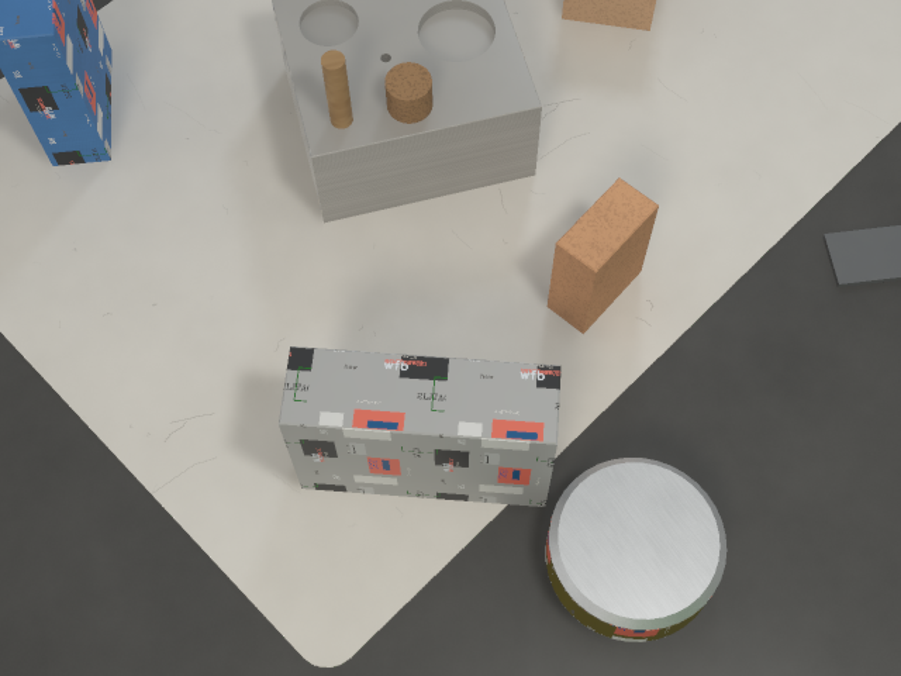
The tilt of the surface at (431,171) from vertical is 0 deg.
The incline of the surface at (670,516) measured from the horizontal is 0 deg.
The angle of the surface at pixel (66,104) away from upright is 0 deg.
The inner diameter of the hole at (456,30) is 1.7 inches.
